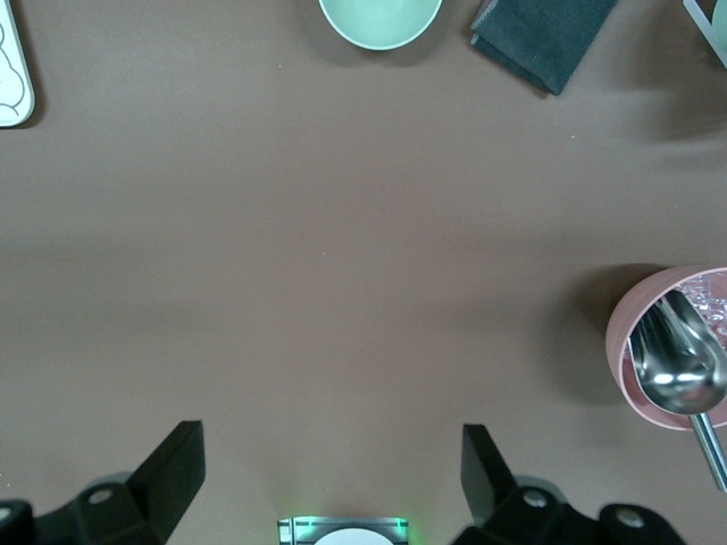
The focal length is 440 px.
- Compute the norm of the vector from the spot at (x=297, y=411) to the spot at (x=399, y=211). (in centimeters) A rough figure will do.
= 30
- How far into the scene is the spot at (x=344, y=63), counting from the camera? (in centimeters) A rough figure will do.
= 46
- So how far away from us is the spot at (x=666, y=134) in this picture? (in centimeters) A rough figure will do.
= 48
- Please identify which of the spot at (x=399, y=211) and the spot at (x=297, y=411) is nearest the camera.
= spot at (x=399, y=211)
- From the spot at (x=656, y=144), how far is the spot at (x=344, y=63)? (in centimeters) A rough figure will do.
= 35
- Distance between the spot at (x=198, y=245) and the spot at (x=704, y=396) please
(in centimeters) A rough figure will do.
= 61
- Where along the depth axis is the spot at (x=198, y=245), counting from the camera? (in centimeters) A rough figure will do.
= 52
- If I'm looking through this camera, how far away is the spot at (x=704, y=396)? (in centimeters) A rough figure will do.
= 50
